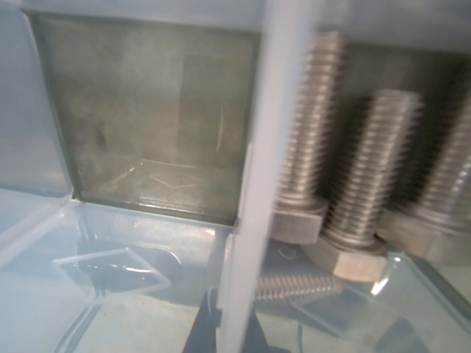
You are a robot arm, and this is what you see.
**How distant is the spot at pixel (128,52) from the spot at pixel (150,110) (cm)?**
1.6 centimeters

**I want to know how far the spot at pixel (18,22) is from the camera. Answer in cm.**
6.2 centimeters

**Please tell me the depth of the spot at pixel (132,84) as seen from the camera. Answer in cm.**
6.7 centimeters

